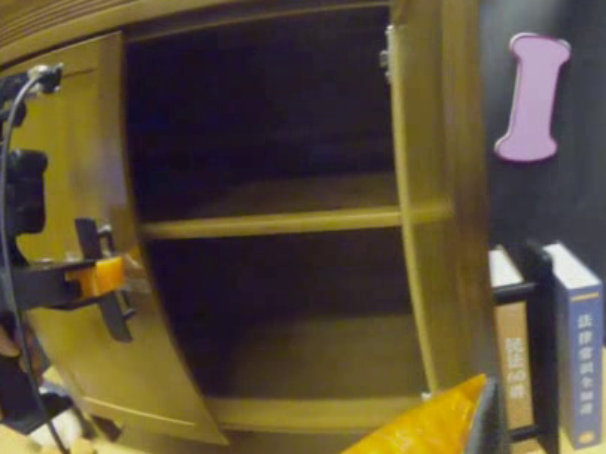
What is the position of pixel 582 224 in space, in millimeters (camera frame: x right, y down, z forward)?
(692, -2, 1036)

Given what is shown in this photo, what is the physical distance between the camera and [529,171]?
1.03 m

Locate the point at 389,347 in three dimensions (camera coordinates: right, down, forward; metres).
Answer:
(0.119, 0.206, 0.700)

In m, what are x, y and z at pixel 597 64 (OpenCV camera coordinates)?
(0.669, -0.452, 0.909)

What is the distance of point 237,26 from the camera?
442 mm

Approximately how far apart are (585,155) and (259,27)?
0.89m

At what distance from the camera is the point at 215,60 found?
0.77m

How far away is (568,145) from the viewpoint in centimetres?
98.5

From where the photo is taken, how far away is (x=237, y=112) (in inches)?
31.18

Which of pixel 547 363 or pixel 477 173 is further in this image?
pixel 547 363

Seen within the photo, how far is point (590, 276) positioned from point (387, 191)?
0.833 feet

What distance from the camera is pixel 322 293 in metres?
0.86

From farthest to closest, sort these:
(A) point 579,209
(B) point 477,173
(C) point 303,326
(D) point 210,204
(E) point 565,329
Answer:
(A) point 579,209
(C) point 303,326
(D) point 210,204
(E) point 565,329
(B) point 477,173

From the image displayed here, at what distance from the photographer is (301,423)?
536 millimetres

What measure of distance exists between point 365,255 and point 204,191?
306 millimetres

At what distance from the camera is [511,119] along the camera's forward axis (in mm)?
990

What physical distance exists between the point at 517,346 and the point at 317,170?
451 millimetres

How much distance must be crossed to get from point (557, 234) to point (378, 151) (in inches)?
24.49

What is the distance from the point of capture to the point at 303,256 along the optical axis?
2.792 feet

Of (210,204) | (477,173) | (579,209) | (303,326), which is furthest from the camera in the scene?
(579,209)

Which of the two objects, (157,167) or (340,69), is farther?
(157,167)

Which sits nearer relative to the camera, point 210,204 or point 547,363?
point 547,363

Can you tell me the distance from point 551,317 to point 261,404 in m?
0.39
